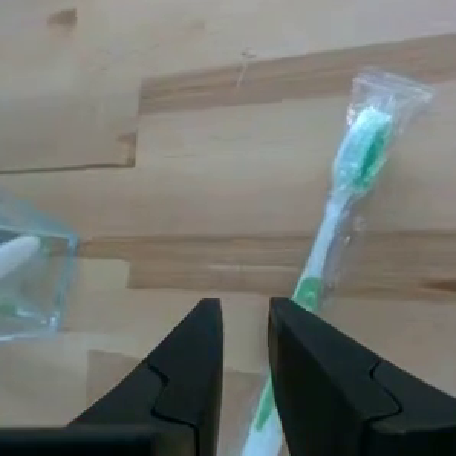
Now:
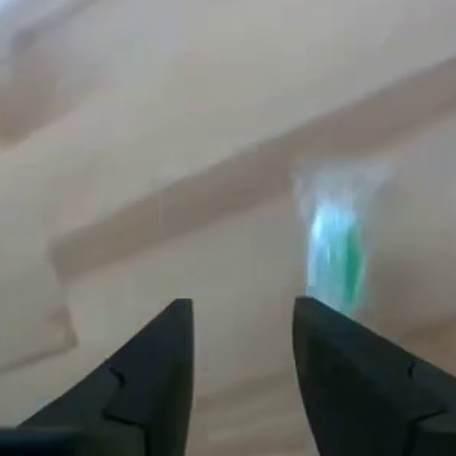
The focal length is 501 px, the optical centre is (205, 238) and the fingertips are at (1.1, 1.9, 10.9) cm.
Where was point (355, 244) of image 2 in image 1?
[380, 142]
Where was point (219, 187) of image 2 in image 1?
[293, 73]
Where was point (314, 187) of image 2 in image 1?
[368, 94]
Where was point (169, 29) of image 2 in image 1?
out of view
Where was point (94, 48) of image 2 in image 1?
out of view
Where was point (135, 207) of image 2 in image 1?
[220, 70]
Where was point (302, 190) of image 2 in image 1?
[358, 94]
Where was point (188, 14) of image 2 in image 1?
out of view
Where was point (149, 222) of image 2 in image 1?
[226, 85]
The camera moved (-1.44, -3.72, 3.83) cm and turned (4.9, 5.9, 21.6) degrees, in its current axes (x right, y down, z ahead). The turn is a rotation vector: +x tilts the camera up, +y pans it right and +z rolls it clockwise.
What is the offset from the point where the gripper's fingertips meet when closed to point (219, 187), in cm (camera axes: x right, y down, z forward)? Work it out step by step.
In image 1: (293, 73)
Lens distortion: small
Corrected for the turn = (293, 73) rotated by (-4.9, -5.9, -21.6) degrees = (184, 109)
Parallax in y = 109 - 187 = -78 px
Pixels from centre = 109 - 238 = -129 px
Depth = (focal length * move down - pixels from centre * move ahead) / parallax = (501 * (-3.72) - (-129) * 3.83) / (-78) = (-1863.72 - (-494.07)) / (-78) = -1369.65 / (-78) = 17.6 cm
Right of the camera = (x - centre x) * depth / focal length = (219 - 205) * 17.6 / 501 = 0.5 cm
Down from the camera = (y - centre y) * depth / focal length = (187 - 238) * 17.6 / 501 = -1.8 cm
From the fingertips = (right, down, depth) - fingertips = (0.5, -1.8, 17.6) - (1.1, 1.9, 10.9) = (-0.6, -3.7, 6.7) cm
Between the fingers? no
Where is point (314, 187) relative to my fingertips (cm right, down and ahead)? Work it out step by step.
In image 1: (368, 94)
Lens distortion: small
Corrected for the turn = (368, 94) rotated by (-4.9, -5.9, -21.6) degrees = (257, 103)
Parallax in y = 103 - 187 = -84 px
Pixels from centre = 103 - 238 = -135 px
Depth = (focal length * move down - pixels from centre * move ahead) / parallax = (501 * (-3.72) - (-135) * 3.83) / (-84) = (-1863.72 - (-517.05)) / (-84) = -1346.67 / (-84) = 16.0 cm
Right of the camera = (x - centre x) * depth / focal length = (314 - 205) * 16.0 / 501 = 3.5 cm
Down from the camera = (y - centre y) * depth / focal length = (187 - 238) * 16.0 / 501 = -1.6 cm
From the fingertips = (right, down, depth) - fingertips = (3.5, -1.6, 16.0) - (1.1, 1.9, 10.9) = (2.4, -3.5, 5.1) cm
Between the fingers? no
